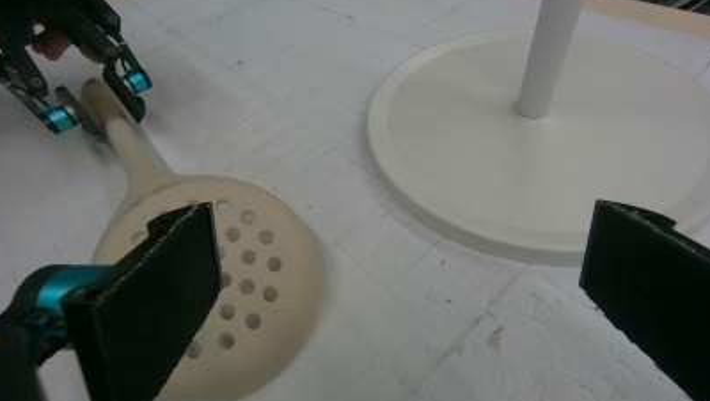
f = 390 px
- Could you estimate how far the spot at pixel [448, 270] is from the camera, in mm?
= 185
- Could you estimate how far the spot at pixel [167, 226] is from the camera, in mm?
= 77
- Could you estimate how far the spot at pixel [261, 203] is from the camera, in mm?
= 186
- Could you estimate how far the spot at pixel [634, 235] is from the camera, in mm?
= 76
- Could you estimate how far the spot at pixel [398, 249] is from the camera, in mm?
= 197
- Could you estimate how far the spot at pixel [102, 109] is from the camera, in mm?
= 267
